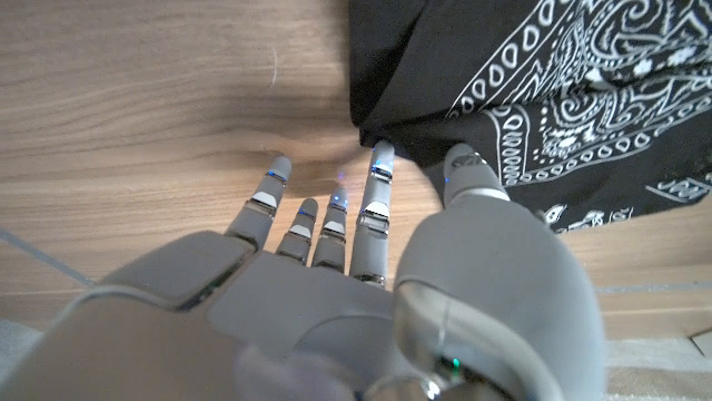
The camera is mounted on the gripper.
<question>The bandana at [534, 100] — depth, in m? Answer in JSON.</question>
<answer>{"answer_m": 0.156}</answer>
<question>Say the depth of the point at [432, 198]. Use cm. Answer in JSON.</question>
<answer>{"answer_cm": 22.4}</answer>
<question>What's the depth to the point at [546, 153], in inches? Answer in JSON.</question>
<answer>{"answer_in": 6.9}</answer>
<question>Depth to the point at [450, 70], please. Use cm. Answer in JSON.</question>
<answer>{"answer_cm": 14.3}</answer>
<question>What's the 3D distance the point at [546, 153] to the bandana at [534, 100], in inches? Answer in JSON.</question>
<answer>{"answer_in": 1.6}</answer>
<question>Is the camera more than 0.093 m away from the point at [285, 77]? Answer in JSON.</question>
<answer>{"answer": true}</answer>
